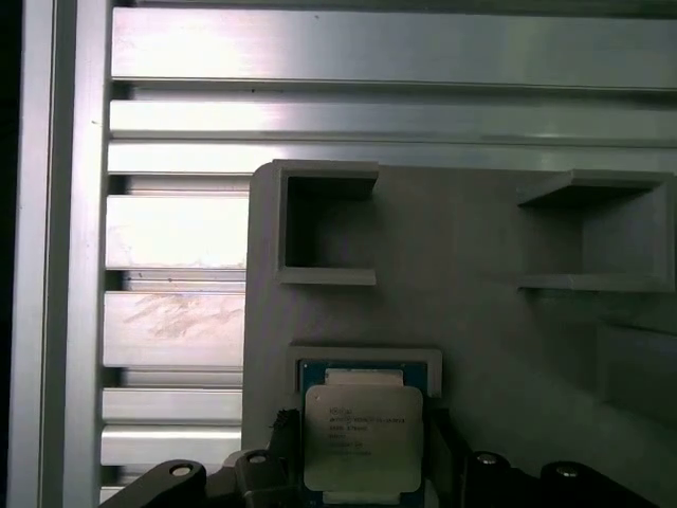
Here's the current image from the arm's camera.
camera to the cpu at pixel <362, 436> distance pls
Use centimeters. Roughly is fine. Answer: Somewhere near 15 cm.
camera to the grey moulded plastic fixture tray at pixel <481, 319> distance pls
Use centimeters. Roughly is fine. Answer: Somewhere near 17 cm.
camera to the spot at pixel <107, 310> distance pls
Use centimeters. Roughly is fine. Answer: Somewhere near 17 cm.
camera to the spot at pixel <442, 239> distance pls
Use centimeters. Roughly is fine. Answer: Somewhere near 17 cm.
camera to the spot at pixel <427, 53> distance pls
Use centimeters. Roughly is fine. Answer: Somewhere near 18 cm.
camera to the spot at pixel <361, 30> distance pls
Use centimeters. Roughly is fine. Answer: Somewhere near 18 cm.
